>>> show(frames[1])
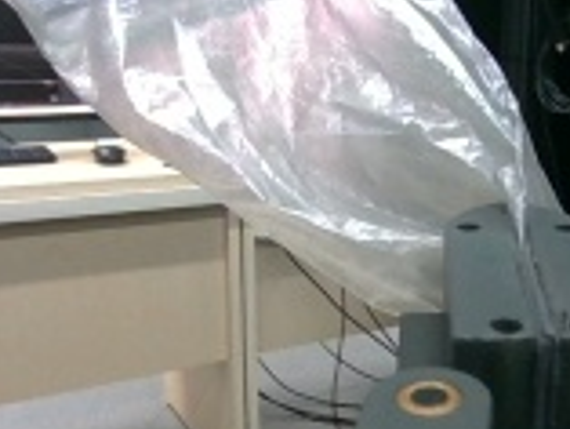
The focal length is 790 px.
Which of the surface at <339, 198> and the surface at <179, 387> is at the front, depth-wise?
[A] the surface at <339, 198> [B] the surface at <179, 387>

[A] the surface at <339, 198>

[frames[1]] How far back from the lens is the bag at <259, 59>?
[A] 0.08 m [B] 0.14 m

[B] 0.14 m

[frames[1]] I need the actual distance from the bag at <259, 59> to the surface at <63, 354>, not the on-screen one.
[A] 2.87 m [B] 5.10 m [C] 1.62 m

[C] 1.62 m

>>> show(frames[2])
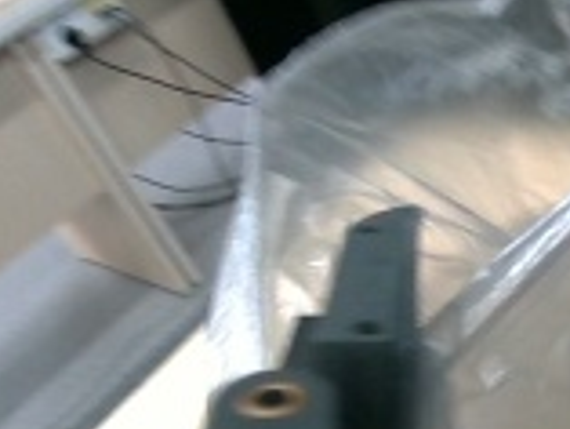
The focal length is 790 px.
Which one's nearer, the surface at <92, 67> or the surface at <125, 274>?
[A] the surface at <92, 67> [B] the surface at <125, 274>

[A] the surface at <92, 67>

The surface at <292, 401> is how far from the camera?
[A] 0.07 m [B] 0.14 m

[A] 0.07 m

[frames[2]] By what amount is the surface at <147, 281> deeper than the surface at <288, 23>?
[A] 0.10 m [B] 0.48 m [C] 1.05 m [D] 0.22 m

[B] 0.48 m

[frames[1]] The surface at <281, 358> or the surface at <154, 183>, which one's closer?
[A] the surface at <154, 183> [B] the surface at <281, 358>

[A] the surface at <154, 183>

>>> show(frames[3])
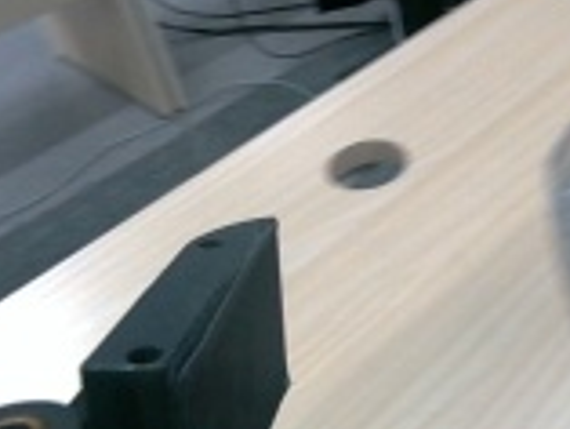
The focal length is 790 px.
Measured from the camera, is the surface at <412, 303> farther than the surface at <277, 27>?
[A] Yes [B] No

[B] No

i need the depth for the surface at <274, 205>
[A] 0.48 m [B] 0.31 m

[A] 0.48 m

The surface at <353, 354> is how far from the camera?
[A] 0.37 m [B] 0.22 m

[A] 0.37 m

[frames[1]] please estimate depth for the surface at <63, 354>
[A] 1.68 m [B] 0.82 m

[A] 1.68 m

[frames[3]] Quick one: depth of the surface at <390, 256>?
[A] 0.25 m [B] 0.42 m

[B] 0.42 m

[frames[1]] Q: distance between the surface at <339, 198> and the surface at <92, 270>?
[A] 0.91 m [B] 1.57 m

[B] 1.57 m

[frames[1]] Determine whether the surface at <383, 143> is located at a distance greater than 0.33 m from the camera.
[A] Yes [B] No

[B] No

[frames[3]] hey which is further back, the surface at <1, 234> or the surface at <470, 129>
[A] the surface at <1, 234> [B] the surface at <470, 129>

[A] the surface at <1, 234>

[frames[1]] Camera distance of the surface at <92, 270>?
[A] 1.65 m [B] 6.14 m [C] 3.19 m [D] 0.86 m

[A] 1.65 m

